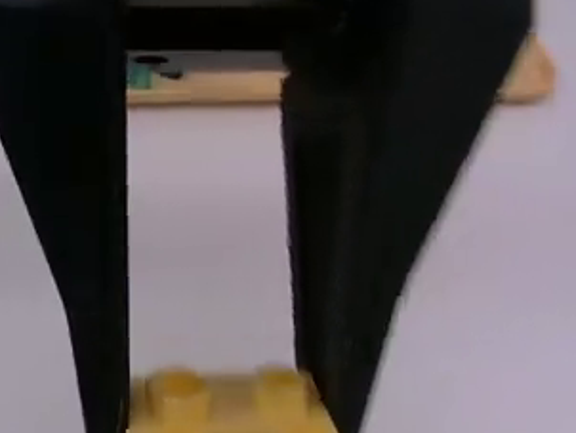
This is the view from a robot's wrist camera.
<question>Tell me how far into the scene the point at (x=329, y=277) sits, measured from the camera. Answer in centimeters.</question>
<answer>12.7</answer>
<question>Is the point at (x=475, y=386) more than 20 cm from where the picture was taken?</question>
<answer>Yes</answer>
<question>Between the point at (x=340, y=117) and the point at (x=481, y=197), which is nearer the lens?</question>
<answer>point at (x=340, y=117)</answer>
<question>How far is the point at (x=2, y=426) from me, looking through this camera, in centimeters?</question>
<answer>33.4</answer>
